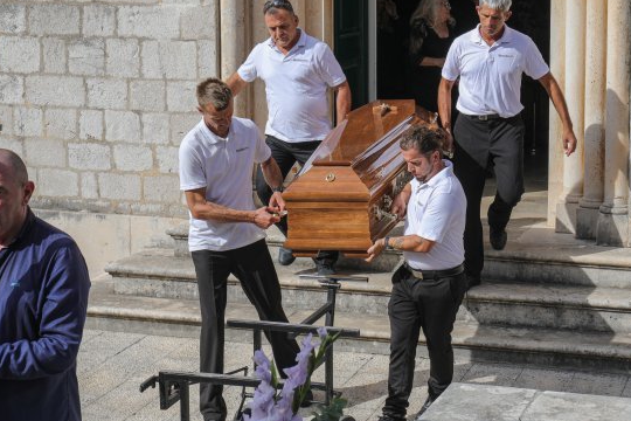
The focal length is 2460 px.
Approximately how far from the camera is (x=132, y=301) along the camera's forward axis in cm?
1660

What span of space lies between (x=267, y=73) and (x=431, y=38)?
3846 mm

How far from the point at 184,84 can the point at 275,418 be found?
474 inches

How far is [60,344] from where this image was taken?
8168 mm

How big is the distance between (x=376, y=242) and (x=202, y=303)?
992 mm

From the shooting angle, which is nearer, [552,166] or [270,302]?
[270,302]

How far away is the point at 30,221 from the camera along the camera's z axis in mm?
8446

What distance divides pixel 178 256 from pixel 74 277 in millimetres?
9202

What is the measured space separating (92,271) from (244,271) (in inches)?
232

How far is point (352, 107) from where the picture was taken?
63.7ft

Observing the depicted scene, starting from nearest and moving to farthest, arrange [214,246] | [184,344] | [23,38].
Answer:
[214,246] < [184,344] < [23,38]

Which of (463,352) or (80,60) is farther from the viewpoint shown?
(80,60)

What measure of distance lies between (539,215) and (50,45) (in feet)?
12.8

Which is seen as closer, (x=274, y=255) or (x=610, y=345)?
(x=610, y=345)

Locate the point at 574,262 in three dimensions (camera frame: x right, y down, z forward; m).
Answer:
(1.63, 0.33, 15.54)

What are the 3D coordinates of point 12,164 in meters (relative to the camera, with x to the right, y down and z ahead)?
(-1.02, -0.16, 8.29)

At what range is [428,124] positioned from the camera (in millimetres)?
15061

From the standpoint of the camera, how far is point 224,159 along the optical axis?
12.9m

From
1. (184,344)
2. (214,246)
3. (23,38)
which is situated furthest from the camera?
(23,38)

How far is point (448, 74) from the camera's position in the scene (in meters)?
15.2

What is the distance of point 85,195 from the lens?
1874 cm

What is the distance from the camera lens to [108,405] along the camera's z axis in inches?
543

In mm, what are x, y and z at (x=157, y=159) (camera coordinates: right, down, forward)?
(-1174, -377, 18234)
